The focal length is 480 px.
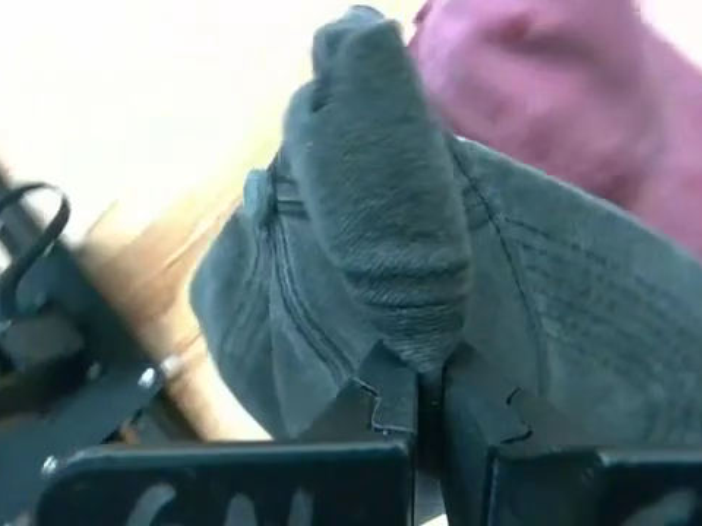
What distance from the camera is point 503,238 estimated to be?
0.338 ft

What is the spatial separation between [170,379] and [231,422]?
0.050m

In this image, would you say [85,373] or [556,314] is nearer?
[556,314]

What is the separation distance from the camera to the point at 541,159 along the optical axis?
180 millimetres

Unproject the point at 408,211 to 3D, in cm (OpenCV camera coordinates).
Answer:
(1.1, -1.0, 9.0)

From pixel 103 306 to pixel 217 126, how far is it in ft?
0.439

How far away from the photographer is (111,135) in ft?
1.016

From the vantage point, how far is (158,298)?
31.5cm

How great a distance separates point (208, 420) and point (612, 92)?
293 mm

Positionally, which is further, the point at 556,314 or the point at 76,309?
the point at 76,309

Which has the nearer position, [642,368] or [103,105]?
[642,368]

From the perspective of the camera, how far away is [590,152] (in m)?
0.177

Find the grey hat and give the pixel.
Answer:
(502, 322)

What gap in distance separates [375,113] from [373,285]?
34mm

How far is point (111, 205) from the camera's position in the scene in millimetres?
316

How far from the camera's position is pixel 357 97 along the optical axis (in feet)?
0.304

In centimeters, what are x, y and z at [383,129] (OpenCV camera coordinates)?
(0.7, -2.6, 9.2)

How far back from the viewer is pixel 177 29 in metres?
0.289
